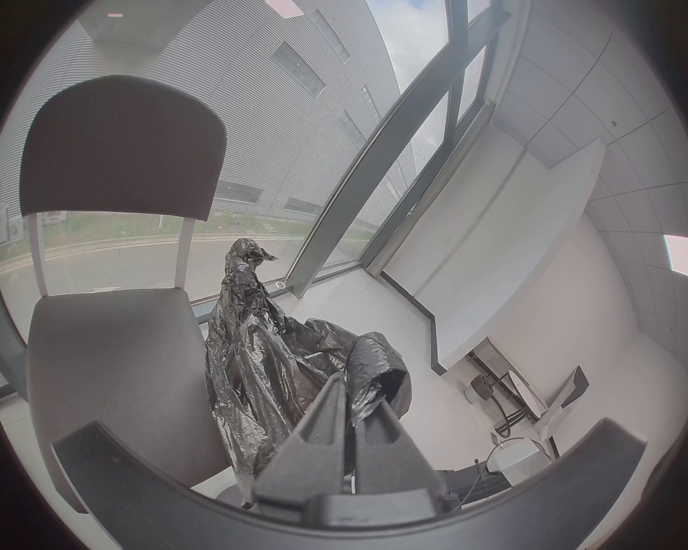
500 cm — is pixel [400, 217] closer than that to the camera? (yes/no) yes
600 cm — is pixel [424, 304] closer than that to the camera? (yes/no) yes
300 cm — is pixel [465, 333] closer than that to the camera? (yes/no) yes
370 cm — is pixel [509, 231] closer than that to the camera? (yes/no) yes
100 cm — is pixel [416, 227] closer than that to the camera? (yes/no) no
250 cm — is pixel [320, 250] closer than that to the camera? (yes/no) yes
